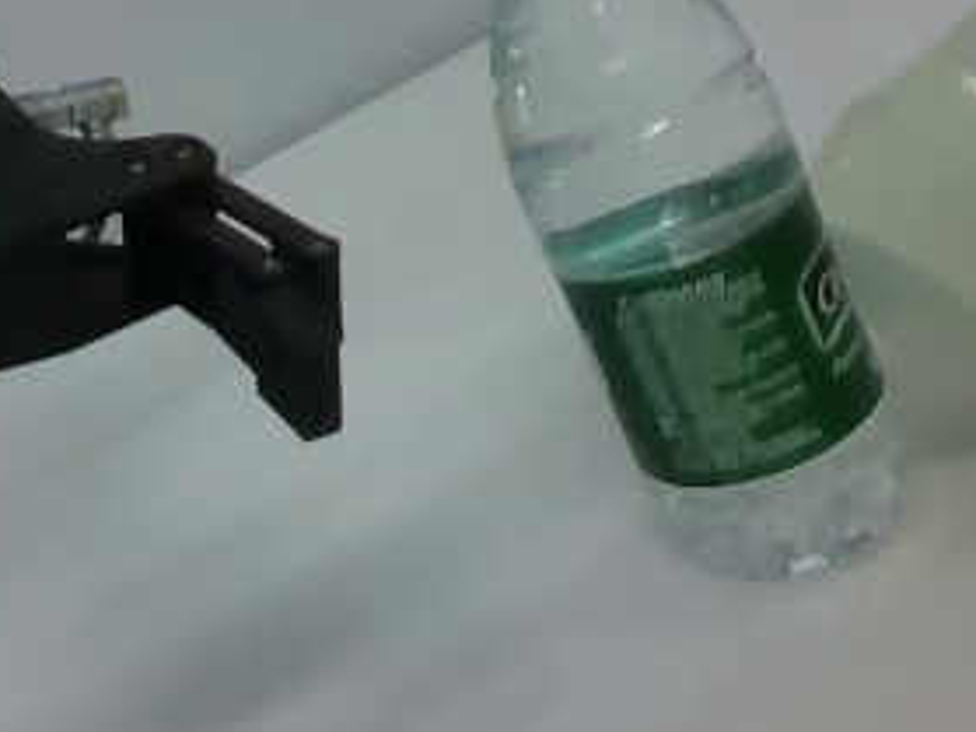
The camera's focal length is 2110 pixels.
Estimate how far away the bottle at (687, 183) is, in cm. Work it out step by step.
True size ≈ 5.7 cm
Edge pixels: (543, 245), (788, 141)
Size in pixels = √((788 − 543)² + (245 − 141)²) = 266 px
Distance from the camera = focal length × true size / size in pixels = 2110 × 5.7 / 266 = 45.2 cm
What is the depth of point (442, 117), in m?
0.880
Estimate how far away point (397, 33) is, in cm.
95.6
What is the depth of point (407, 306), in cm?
71.1
